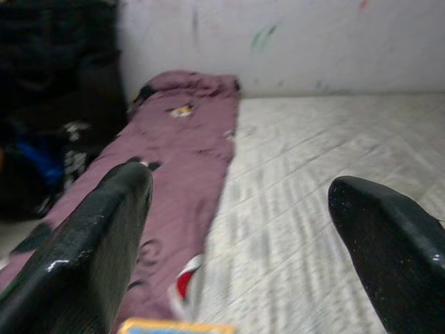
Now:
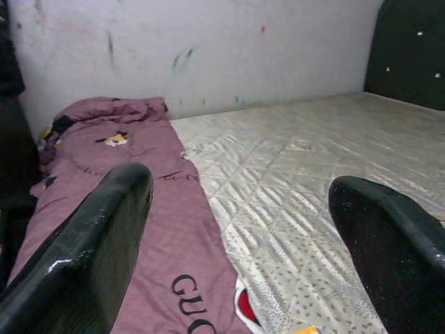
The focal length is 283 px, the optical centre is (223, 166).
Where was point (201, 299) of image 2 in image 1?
[155, 264]
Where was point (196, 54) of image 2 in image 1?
[278, 33]
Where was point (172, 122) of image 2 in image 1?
[243, 101]
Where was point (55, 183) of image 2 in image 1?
[116, 140]
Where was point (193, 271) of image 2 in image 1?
[164, 239]
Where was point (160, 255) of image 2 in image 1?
[150, 218]
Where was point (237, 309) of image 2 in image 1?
[174, 283]
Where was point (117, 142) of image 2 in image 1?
[180, 114]
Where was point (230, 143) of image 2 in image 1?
[286, 130]
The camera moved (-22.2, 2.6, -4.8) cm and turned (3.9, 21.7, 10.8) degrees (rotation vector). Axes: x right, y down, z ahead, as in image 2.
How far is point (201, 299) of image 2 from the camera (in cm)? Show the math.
Same point in image 1: (155, 264)
Lens distortion: small
Without the rotation = (155, 264) rotated by (-3.9, -21.7, -10.8) degrees = (48, 331)
Shift in x = 48 − 201 = -153 px
Pixels from centre = 48 − 223 = -175 px
Depth = (focal length × move right − pixels from centre × move ahead) / shift = (283 × (-22.2) − (-175) × (-4.8)) / (-153) = (-6282.6 − 840) / (-153) = -7122.6 / (-153) = 46.6 cm
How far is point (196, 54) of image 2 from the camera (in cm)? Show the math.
Same point in image 1: (278, 33)
Lens distortion: small
Without the rotation = (278, 33) rotated by (-3.9, -21.7, -10.8) degrees = (146, 56)
Shift in x = 146 − 196 = -50 px
Pixels from centre = 146 − 223 = -77 px
Depth = (focal length × move right − pixels from centre × move ahead) / shift = (283 × (-22.2) − (-77) × (-4.8)) / (-50) = (-6282.6 − 369.6) / (-50) = -6652.2 / (-50) = 133.0 cm
